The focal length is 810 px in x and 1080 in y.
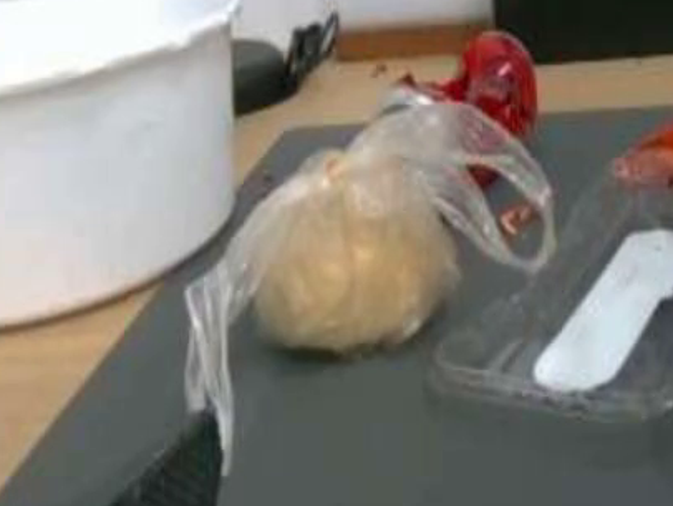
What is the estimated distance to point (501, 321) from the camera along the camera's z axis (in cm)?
33.7

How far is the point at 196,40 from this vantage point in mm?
414

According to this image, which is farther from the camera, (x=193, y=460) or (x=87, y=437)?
(x=87, y=437)

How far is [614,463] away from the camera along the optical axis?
25.5cm

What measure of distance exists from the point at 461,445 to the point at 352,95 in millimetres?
450

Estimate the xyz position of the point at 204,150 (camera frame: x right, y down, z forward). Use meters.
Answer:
(-0.066, -0.039, 0.444)

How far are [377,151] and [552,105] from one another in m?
0.312

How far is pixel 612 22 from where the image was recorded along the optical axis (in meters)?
0.685

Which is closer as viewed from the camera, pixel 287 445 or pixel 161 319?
pixel 287 445

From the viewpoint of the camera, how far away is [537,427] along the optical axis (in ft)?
0.916

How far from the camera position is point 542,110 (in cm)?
59.7

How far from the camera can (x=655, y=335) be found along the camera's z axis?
0.308 meters

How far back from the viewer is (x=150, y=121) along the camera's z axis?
1.339ft

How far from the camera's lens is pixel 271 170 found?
0.556 m

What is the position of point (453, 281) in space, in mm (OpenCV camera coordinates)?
(50, 9, 345)

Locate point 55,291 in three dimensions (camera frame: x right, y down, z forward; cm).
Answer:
(-13.0, 1.5, 41.3)

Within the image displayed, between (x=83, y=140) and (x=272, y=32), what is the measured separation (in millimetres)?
498

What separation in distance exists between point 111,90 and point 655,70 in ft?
1.476

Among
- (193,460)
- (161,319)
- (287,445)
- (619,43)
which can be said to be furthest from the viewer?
(619,43)

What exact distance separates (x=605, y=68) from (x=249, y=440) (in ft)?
1.597

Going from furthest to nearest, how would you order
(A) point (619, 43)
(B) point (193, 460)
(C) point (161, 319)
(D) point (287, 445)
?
(A) point (619, 43), (C) point (161, 319), (D) point (287, 445), (B) point (193, 460)

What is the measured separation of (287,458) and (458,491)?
65 mm

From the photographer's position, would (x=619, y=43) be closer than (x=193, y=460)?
No
